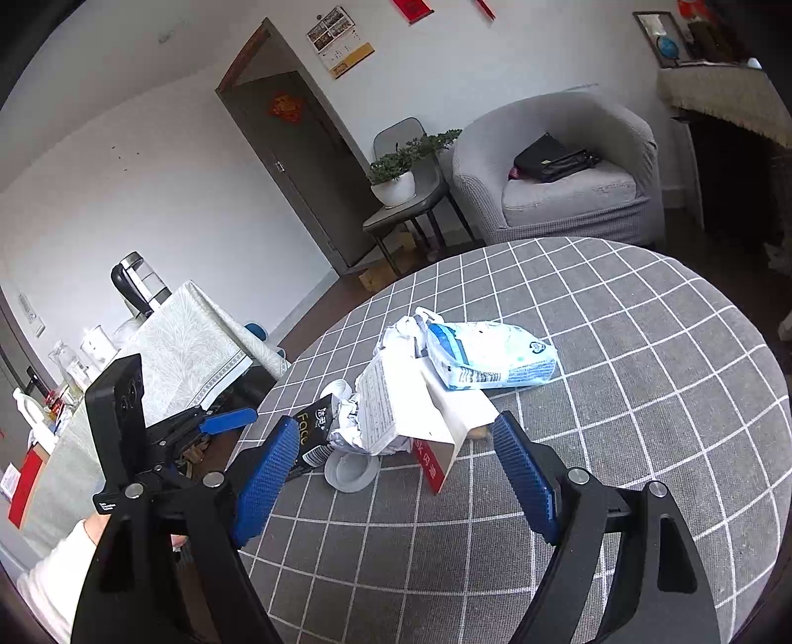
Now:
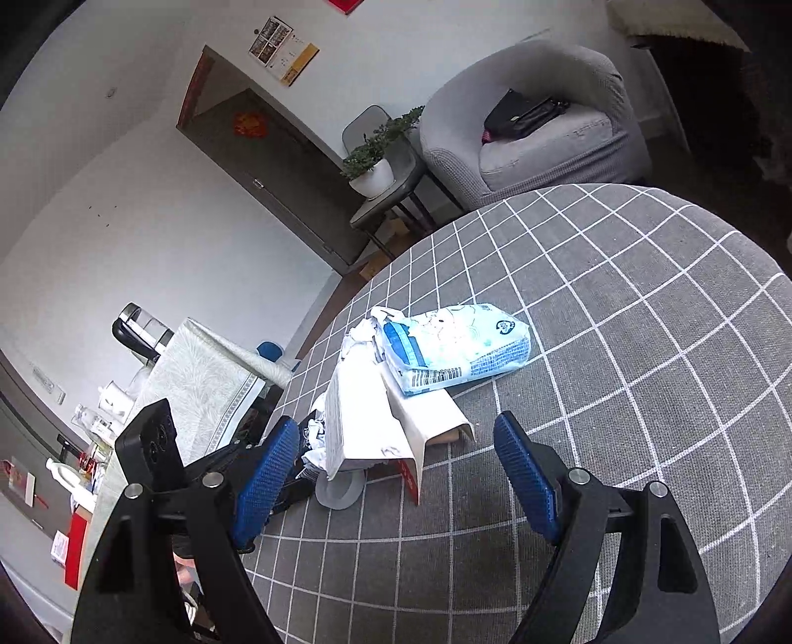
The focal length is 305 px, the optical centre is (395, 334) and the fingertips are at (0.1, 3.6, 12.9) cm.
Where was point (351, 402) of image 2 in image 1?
[394, 386]
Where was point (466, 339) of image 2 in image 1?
[502, 351]
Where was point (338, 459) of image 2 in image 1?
[387, 436]
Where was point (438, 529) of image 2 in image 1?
[456, 516]
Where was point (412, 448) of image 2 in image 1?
[453, 436]
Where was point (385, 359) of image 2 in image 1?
[427, 356]
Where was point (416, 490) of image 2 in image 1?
[440, 479]
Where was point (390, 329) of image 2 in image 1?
[437, 329]
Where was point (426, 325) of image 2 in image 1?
[469, 332]
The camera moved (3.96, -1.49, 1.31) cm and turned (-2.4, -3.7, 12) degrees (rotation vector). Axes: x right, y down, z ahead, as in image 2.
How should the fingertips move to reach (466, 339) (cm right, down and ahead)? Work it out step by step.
Same point in image 1: (502, 351)
Lens distortion: too large to triangulate
Estimated depth ≈ 15.9 cm
Right of the camera = (x - centre x) · depth / focal length = (466 - 395) · 15.9 / 305 = 3.7 cm
Down from the camera = (y - centre y) · depth / focal length = (339 - 334) · 15.9 / 305 = 0.3 cm
Offset = (right, down, depth) - fingertips = (3.7, 0.3, 15.9) - (0.1, 3.6, 12.9) = (3.6, -3.3, 3.0) cm
Between the fingers? no
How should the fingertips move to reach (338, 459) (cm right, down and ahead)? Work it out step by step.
Same point in image 1: (387, 436)
Lens distortion: small
Corrected for the turn = (387, 436) rotated by (2.4, 3.7, -12) degrees = (426, 420)
Disparity in x = 426 - 338 = 88 px
Pixels from centre = 426 - 395 = 31 px
Depth = (focal length · move right - pixels from centre · move ahead) / disparity = (305 · 3.96 - 31 · 1.31) / 88 = (1207.8 - 40.61) / 88 = 1167.19 / 88 = 13.3 cm
Right of the camera ≈ -2.7 cm
Down from the camera ≈ 5.9 cm
Offset = (right, down, depth) - fingertips = (-2.7, 5.9, 13.3) - (0.1, 3.6, 12.9) = (-2.8, 2.3, 0.4) cm
Between the fingers? no
